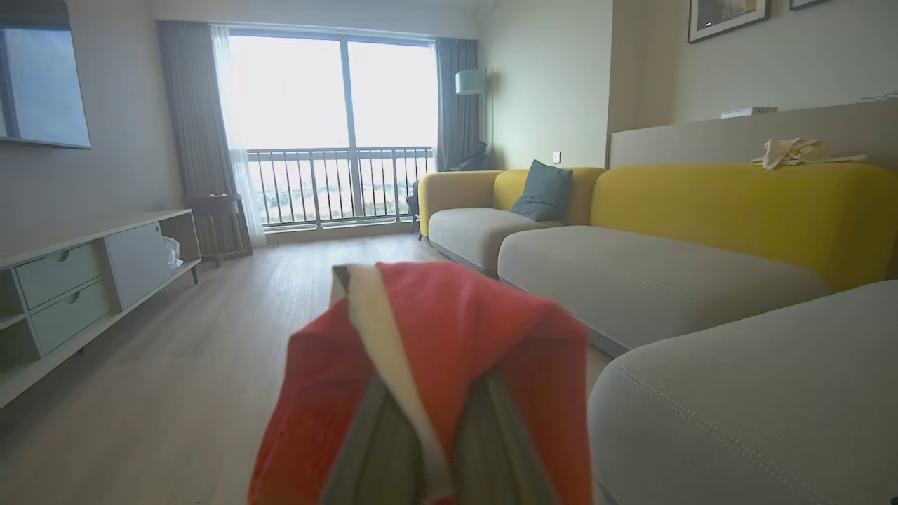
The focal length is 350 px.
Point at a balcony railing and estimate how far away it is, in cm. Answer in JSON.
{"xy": [325, 188], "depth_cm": 343.1}
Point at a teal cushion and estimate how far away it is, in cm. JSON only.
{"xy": [541, 205], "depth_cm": 203.5}
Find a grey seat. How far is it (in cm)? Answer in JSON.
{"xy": [468, 230], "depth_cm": 212.7}
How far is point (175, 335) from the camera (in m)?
1.466
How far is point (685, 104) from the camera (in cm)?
187.9
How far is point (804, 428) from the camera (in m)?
0.388
